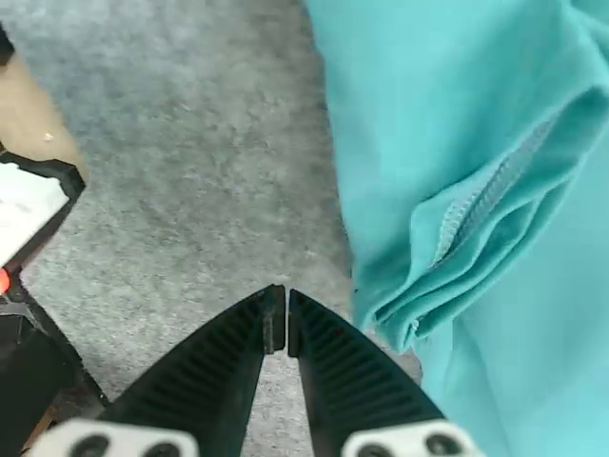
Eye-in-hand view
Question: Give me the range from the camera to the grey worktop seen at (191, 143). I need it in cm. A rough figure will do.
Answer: 15 cm

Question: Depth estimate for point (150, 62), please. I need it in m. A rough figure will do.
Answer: 0.14 m

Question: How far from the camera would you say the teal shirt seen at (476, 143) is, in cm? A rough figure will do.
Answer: 13 cm

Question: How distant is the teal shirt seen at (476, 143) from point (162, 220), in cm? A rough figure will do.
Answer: 12 cm

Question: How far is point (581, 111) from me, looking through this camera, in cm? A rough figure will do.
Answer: 13 cm

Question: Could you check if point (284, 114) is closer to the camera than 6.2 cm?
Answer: no

